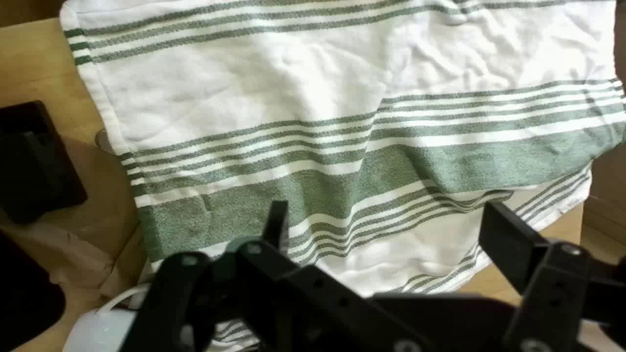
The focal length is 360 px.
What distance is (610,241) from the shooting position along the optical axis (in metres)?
1.258

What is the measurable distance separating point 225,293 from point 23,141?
0.284 m

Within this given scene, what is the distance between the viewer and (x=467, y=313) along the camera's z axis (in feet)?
0.293

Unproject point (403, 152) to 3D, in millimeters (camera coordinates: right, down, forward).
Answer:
(103, -29, 420)

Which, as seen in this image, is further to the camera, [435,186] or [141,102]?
[435,186]

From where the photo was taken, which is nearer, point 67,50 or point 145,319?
point 145,319

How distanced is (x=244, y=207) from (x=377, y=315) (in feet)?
1.069

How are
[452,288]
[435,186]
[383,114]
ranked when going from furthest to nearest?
[452,288]
[435,186]
[383,114]

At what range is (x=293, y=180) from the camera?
0.396 meters

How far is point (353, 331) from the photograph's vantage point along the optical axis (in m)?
0.073

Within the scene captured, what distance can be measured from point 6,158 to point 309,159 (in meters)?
0.265

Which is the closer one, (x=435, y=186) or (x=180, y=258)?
(x=180, y=258)

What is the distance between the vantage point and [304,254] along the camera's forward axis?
418mm

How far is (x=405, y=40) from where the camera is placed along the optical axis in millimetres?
373

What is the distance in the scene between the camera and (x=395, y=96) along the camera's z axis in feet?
1.287

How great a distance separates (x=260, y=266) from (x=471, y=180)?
37.1 cm

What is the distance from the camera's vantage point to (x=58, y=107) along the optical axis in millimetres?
328

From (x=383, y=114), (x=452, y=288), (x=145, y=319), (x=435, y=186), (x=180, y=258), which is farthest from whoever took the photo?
(x=452, y=288)

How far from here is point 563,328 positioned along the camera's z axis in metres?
0.074

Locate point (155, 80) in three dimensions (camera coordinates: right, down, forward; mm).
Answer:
(-149, -91, 335)

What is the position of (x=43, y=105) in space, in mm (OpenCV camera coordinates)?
(-244, -65, 321)

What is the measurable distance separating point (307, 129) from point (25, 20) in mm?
265

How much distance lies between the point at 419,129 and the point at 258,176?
18.8 centimetres
